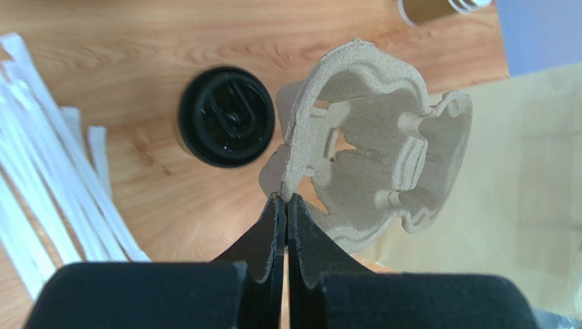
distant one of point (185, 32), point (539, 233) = Point (185, 32)
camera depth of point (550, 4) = 68.4 cm
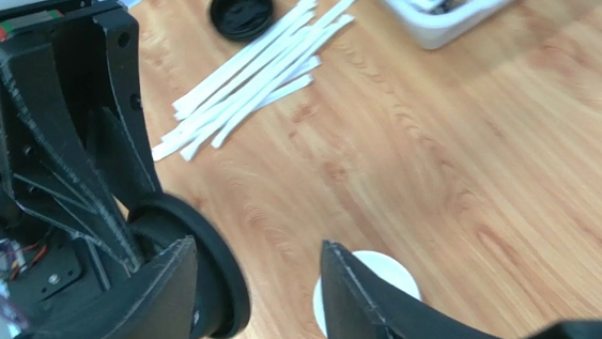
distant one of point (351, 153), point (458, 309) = Point (351, 153)
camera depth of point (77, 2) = 21.0 cm
